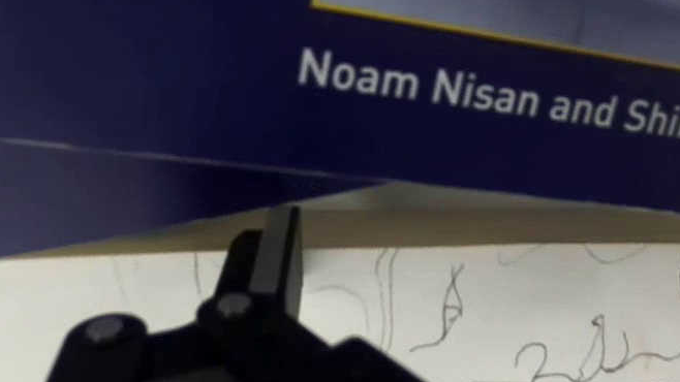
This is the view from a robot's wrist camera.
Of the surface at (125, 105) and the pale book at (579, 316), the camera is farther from the pale book at (579, 316).
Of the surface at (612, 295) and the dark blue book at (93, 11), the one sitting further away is the surface at (612, 295).
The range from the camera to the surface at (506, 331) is 0.19 m.
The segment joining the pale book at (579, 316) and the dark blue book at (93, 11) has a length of 0.15 m.
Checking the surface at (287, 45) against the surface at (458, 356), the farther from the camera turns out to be the surface at (458, 356).
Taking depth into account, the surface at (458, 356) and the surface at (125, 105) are 0.11 m apart.
